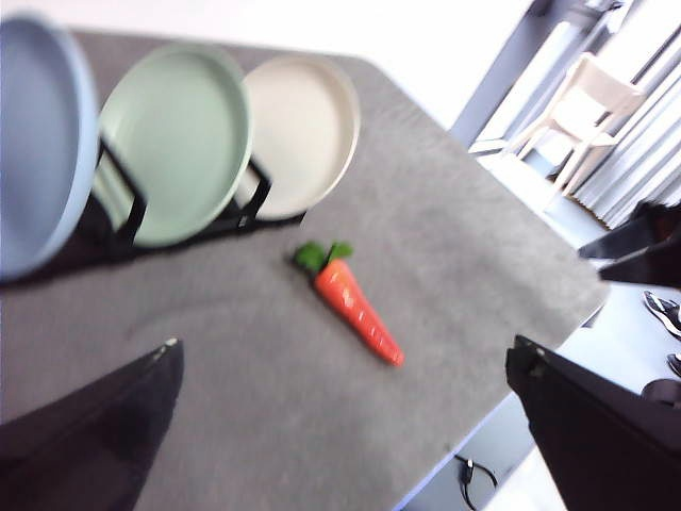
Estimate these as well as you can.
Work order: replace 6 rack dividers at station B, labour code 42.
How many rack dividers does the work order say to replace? 6 rack dividers
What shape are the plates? The plates are round, flat discs.
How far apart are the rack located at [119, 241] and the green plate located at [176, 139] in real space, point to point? 0.120 metres
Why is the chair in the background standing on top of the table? The chair isn't on the table; it's standing on the floor beyond it.
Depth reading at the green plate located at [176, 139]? 0.505 metres
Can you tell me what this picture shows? A gripper's dark fingers reach over a grey tabletop holding a carrot and a black rack of blue, green and cream plates, with a chair in the background.
